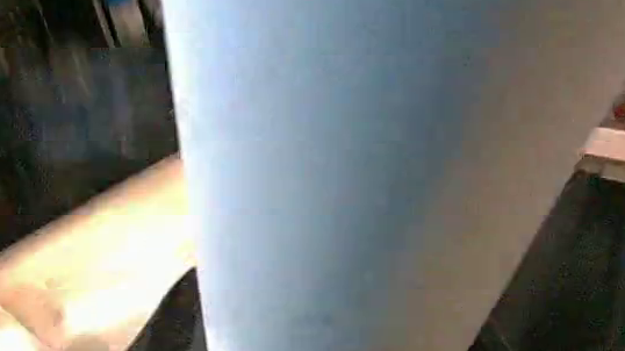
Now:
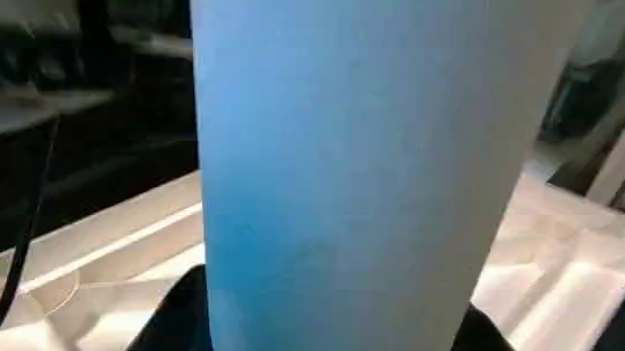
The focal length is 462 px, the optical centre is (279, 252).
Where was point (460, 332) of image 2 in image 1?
on the gripper
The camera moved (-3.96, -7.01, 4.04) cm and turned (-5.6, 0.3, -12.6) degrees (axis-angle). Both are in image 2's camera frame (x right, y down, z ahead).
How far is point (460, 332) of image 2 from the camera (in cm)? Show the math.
Same point in image 1: it moves with the camera, so can't triangulate
Depth ~ 7.9 cm
